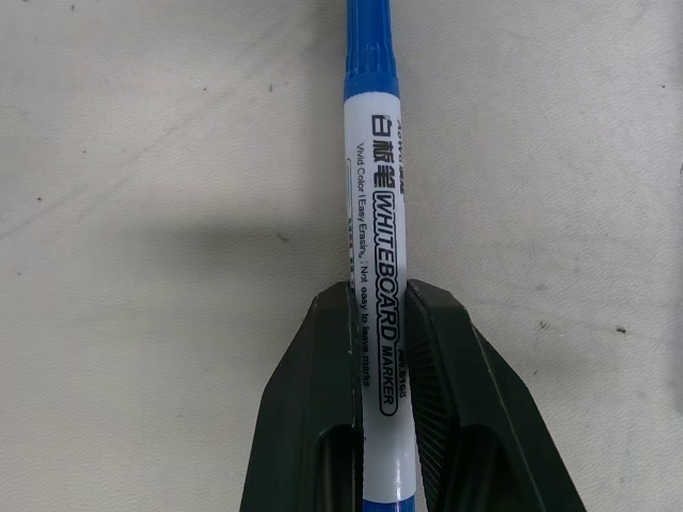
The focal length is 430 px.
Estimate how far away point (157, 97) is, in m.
0.111
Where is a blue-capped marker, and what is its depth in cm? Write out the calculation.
Position in the image: (372, 160)
Edges: (349, 257), (405, 254)
Apparent span = √((405 − 349)² + (257 − 254)²) = 56 px
Actual span ≈ 1.2 cm
Distance from the camera = focal length × actual span ÷ apparent span = 430 × 1.2 ÷ 56 = 9.2 cm
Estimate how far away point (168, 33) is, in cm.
11.1
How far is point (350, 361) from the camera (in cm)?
6.6
